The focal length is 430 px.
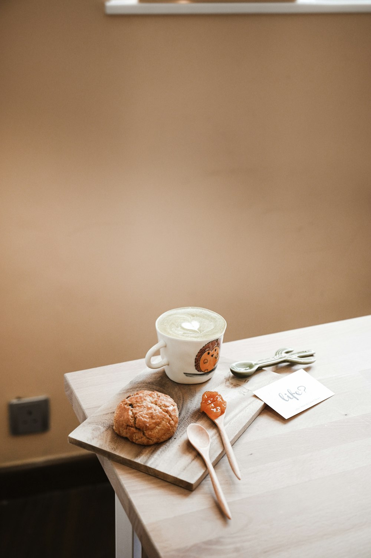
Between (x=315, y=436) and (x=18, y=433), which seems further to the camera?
(x=18, y=433)

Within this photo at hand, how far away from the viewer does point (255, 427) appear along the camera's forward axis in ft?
2.34

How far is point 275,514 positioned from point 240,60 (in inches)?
48.2

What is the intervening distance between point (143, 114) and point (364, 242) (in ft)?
3.08

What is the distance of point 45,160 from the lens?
1.25 metres

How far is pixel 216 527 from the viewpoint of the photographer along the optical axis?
1.75 feet

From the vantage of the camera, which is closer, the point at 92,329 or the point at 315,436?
the point at 315,436

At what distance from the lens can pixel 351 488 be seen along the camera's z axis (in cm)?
60

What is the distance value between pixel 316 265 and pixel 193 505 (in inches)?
47.2

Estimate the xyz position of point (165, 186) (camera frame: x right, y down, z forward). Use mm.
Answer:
(-64, -294, 1366)

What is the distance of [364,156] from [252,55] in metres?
0.54

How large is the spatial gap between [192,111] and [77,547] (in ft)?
4.72

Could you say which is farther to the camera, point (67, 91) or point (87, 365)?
point (87, 365)

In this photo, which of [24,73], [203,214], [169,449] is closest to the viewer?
[169,449]

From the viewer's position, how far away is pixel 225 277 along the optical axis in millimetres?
1517

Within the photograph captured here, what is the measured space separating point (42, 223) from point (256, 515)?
1032mm

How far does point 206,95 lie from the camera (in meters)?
1.32

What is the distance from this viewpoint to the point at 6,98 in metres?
1.18

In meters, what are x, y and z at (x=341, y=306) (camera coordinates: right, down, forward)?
(0.61, 0.11, 1.70)

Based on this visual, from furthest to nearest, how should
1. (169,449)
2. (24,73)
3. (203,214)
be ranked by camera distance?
(203,214) > (24,73) > (169,449)

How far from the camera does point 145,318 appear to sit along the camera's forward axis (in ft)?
4.90

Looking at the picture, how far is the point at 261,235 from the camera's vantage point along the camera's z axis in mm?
1505

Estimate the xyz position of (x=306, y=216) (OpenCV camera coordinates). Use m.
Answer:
(0.43, -0.22, 1.53)
